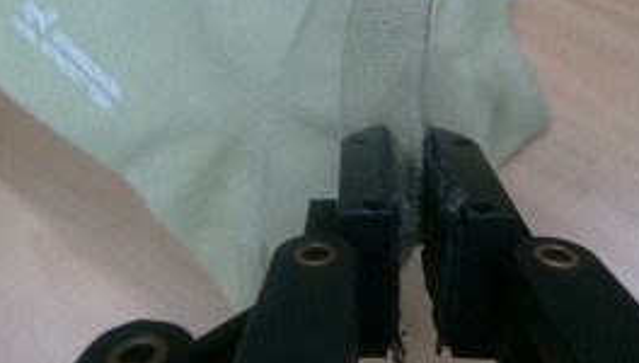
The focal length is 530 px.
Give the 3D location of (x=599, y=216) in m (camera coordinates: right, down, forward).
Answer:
(0.098, 0.012, 0.179)

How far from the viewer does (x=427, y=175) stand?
0.093 metres

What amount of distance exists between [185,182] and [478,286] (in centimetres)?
7.2

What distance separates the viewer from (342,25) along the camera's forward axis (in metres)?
0.114

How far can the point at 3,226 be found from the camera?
19.3 centimetres

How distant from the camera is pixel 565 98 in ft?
0.637

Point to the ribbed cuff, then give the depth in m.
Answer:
[390,15], 0.108 m

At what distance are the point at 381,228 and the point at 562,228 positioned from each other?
0.420 feet

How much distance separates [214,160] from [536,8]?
0.157 meters

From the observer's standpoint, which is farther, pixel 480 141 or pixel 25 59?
pixel 480 141

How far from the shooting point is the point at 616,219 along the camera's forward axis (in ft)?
0.586

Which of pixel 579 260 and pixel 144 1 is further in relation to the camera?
pixel 144 1

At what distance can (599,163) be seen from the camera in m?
0.185

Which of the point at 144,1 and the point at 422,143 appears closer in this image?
the point at 422,143

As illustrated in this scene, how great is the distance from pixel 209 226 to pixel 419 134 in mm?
54

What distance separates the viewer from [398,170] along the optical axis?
94mm

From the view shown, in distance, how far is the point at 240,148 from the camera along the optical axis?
0.388 ft

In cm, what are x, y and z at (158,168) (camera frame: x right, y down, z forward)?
(-3.6, -0.3, 12.2)
